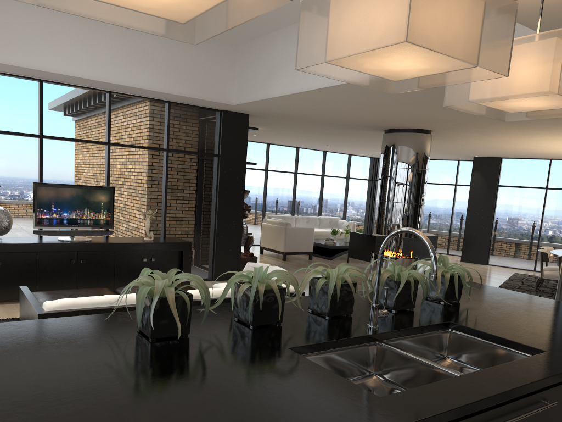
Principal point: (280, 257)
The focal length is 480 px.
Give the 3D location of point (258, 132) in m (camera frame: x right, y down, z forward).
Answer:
(-0.48, -2.70, 10.48)

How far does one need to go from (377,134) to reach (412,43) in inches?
326

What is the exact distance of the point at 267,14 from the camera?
19.0 feet

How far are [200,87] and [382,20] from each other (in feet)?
18.7

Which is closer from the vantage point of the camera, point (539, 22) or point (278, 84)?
point (539, 22)

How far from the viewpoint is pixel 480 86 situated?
2.20 metres

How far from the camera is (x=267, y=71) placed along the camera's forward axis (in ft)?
20.8

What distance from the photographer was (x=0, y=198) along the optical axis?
20.1 feet

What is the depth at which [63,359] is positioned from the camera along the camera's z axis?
1.39 metres

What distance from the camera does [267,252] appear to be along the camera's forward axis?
1192 centimetres

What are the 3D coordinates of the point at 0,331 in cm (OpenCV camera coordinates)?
(-91, 24, 158)

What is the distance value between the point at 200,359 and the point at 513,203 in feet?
40.6

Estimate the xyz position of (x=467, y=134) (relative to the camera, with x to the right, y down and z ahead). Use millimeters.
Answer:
(3223, -2127, 8380)

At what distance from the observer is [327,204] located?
14.4m

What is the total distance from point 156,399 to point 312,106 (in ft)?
20.1

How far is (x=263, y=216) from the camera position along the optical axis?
518 inches

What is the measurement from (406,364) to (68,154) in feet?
19.9

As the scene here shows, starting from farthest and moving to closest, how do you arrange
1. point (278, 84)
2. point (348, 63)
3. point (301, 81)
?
point (278, 84) > point (301, 81) > point (348, 63)

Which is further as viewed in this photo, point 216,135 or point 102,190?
point 216,135

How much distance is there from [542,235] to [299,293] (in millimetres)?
11780

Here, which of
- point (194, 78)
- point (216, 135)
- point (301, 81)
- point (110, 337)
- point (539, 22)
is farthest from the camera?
point (216, 135)

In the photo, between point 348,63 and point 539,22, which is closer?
point 348,63

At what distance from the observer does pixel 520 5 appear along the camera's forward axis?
280 centimetres
